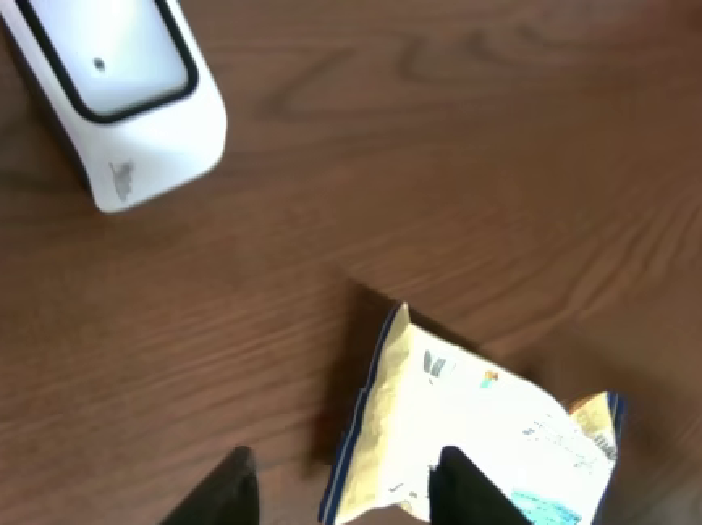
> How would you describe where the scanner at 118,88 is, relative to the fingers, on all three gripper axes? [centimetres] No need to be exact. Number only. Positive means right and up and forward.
[-12, 5, 22]
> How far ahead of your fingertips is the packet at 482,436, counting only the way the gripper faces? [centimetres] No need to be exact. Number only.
18
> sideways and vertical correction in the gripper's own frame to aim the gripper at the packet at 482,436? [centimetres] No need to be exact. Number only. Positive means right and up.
[9, -15]
